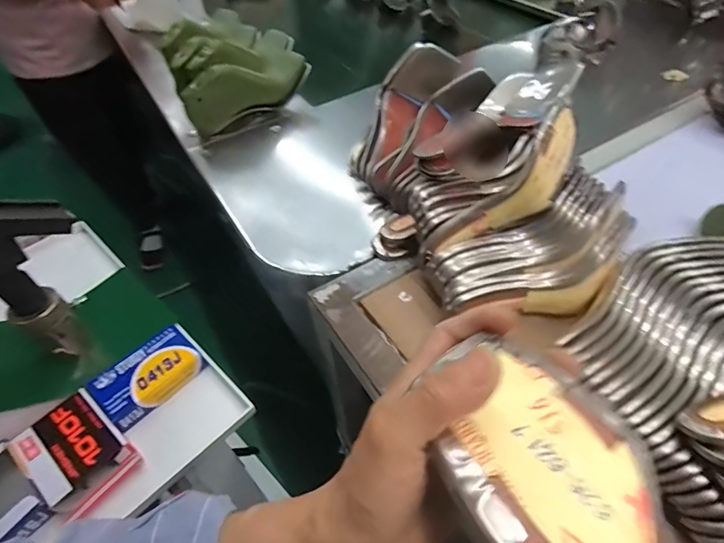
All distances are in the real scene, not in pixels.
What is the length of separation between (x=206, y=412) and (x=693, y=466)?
502 mm

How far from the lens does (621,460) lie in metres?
0.17

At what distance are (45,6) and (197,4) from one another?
326mm

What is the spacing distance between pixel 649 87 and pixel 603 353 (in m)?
0.93

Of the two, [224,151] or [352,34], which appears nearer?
[224,151]

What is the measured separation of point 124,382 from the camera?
0.51 m

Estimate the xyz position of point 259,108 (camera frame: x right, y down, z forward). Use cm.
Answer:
(-18.9, -30.2, 80.0)

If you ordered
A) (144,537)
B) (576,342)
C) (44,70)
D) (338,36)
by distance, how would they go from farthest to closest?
(338,36), (44,70), (576,342), (144,537)

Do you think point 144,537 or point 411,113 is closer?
point 144,537

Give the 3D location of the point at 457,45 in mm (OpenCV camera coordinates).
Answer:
(245, -579, 1106)

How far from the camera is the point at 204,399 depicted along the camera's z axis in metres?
0.55

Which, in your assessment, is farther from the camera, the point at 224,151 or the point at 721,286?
the point at 224,151

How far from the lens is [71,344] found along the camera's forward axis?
0.53 meters

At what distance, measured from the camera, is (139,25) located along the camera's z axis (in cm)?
107.3

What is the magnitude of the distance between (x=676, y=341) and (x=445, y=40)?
974mm

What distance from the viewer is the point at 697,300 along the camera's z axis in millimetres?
392

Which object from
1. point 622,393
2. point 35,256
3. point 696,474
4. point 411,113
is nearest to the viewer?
point 696,474

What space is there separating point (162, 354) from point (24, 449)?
16.0 cm

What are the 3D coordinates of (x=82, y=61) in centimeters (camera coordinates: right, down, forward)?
(-75.3, -56.7, 116.2)

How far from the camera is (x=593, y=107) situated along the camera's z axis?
106.4cm

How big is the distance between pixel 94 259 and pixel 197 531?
0.70m

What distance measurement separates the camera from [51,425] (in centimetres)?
47.6

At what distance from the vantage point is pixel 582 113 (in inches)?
42.36
